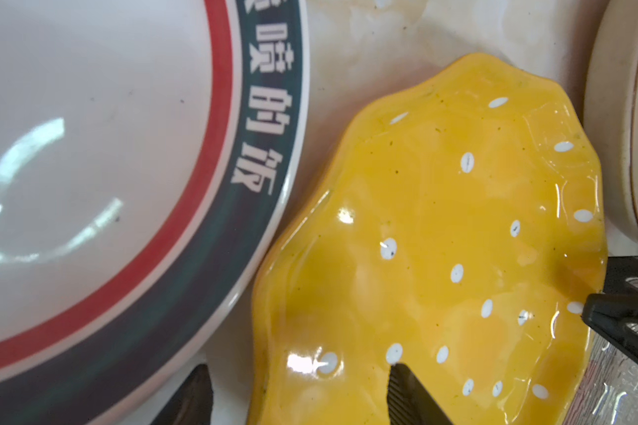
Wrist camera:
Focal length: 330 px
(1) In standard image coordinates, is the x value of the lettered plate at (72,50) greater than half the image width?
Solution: no
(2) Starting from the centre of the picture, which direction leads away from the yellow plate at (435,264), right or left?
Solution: left
